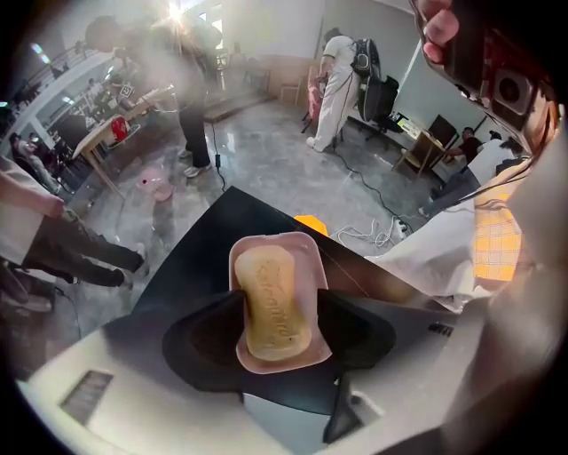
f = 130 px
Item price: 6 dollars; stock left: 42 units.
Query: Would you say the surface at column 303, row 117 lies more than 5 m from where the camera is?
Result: nope
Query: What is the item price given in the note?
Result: 6 dollars
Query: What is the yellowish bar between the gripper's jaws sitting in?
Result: a pink tray
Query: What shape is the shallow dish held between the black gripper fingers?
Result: rectangle with rounded corners
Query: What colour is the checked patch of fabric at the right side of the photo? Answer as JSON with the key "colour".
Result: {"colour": "orange"}
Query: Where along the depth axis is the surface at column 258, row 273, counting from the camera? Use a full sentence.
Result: From the viewpoint of this photo, the surface at column 258, row 273 is 0.09 m away.
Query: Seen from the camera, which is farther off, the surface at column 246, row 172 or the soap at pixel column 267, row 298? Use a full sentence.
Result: Of the surface at column 246, row 172 and the soap at pixel column 267, row 298, the one with the larger depth is the surface at column 246, row 172.
